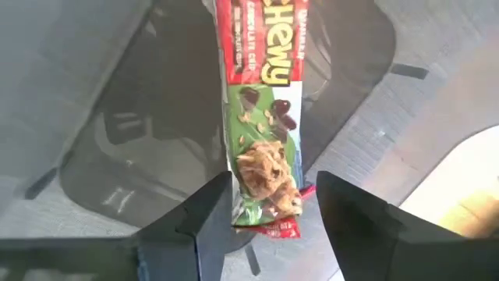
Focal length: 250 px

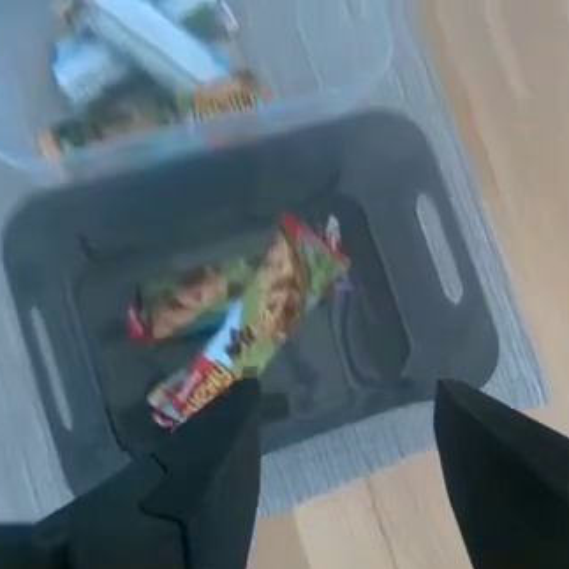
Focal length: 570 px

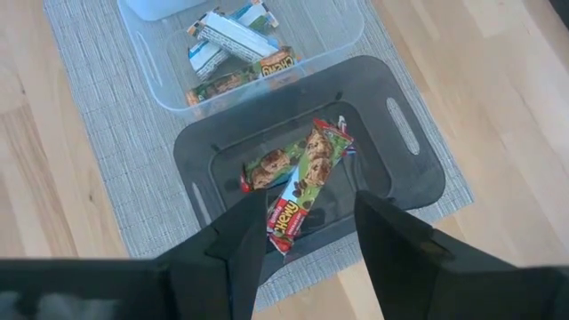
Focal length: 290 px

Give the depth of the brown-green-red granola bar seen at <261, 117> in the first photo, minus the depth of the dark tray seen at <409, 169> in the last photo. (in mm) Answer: -181
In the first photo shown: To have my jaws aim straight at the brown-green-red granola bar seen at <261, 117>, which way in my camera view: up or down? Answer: up
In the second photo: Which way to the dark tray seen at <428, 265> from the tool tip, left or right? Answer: right
